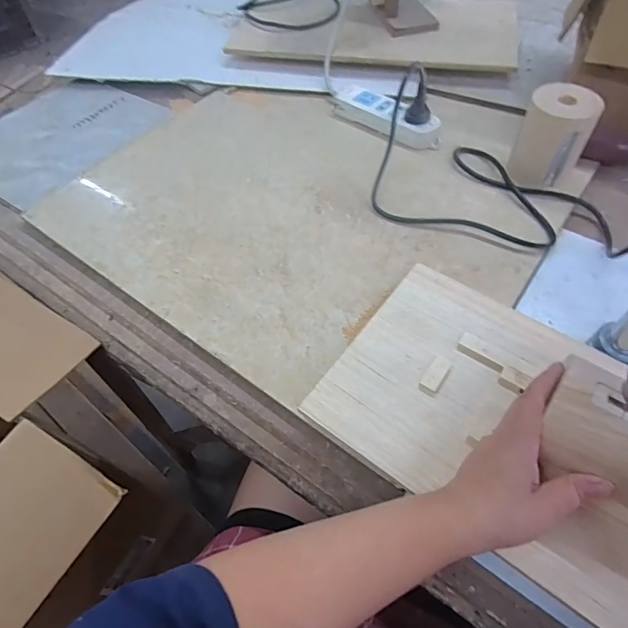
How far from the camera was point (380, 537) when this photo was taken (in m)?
0.274

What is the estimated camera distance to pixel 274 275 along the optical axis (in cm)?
50.7

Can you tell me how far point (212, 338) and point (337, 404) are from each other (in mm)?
158

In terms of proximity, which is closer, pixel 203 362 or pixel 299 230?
pixel 203 362

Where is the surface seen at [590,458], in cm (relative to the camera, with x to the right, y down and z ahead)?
(18.3, 9.6, 28.4)

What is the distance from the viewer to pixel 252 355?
445 mm

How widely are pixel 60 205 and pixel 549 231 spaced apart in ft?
2.104

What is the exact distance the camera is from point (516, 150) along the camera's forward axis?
0.567 metres

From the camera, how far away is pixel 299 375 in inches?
16.93

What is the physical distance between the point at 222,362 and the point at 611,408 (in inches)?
13.10

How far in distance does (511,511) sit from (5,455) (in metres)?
0.453

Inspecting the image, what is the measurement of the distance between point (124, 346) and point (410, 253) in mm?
354

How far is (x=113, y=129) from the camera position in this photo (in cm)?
72.9

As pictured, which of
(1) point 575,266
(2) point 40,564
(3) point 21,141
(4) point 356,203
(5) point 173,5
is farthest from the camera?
(5) point 173,5

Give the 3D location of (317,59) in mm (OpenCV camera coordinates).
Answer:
(7, -427, 722)

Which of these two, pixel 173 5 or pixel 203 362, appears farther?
pixel 173 5

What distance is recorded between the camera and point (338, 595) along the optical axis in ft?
0.859

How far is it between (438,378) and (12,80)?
2636mm

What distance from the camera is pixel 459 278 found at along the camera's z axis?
50.0cm

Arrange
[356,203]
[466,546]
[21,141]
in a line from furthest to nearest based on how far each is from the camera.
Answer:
1. [21,141]
2. [356,203]
3. [466,546]

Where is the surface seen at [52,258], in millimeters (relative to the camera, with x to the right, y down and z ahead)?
(-336, -71, 554)

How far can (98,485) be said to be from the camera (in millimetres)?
444
